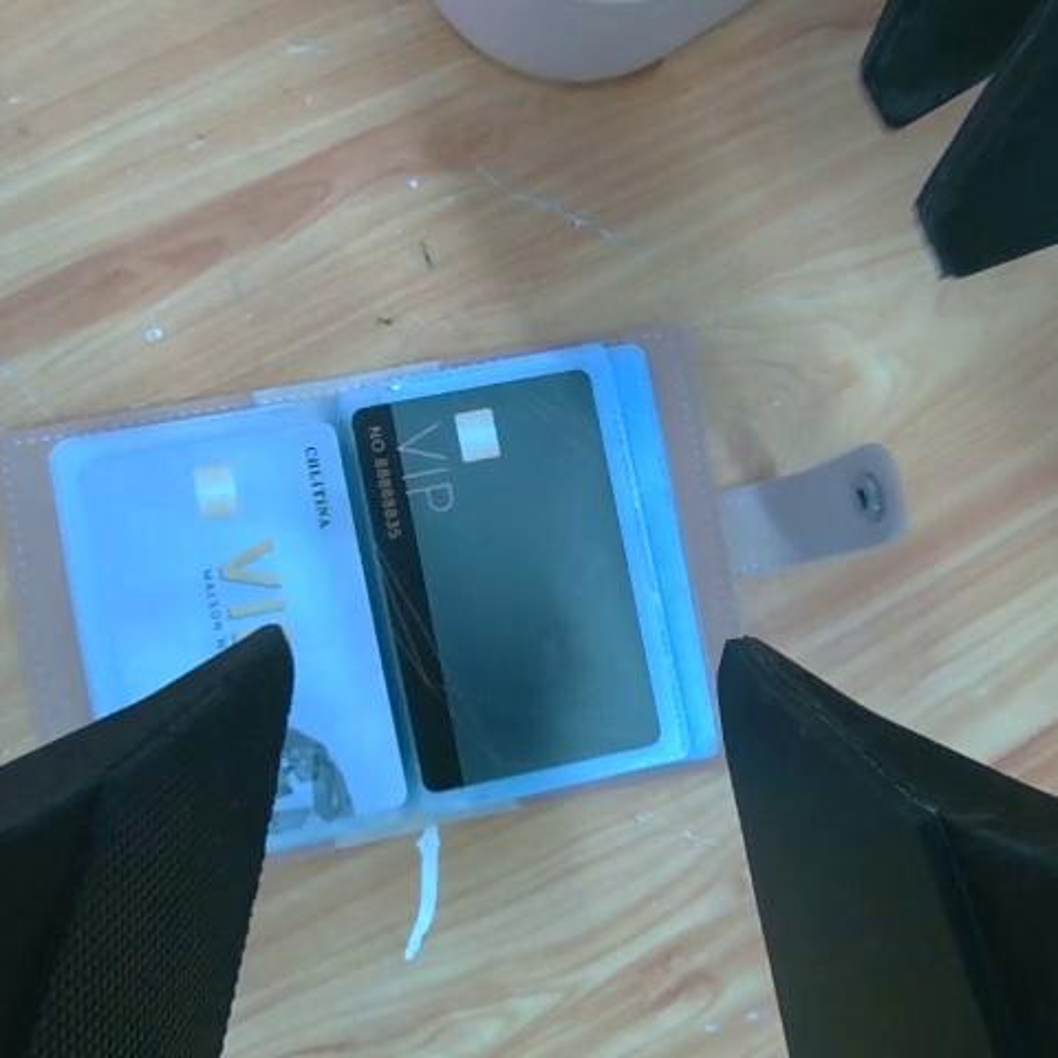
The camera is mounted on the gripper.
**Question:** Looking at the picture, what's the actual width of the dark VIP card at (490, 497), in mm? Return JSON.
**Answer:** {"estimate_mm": 54}

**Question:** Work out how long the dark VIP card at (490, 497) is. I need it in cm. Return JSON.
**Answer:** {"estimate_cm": 8.5}

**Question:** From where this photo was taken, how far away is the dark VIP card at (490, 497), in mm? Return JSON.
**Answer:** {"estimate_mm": 211}

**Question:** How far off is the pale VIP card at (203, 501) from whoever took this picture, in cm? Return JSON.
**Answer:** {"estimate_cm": 20.6}

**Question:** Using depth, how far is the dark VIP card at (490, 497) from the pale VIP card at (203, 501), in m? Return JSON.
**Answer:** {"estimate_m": 0.062}

